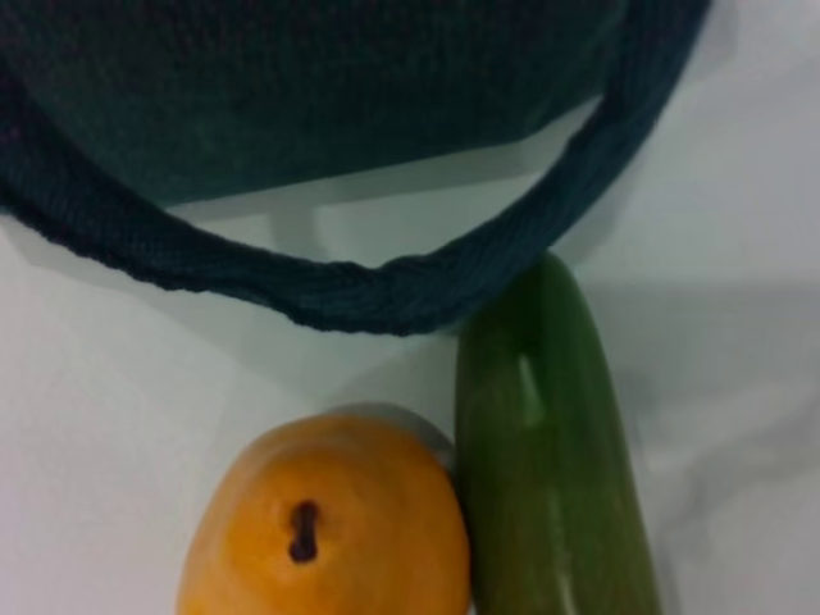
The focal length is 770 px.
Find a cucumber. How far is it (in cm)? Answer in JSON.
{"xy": [551, 447], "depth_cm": 19.8}
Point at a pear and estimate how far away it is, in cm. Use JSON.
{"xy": [327, 519], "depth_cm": 15.5}
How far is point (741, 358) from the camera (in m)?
0.251
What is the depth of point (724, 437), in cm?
24.5
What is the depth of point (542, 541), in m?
0.192
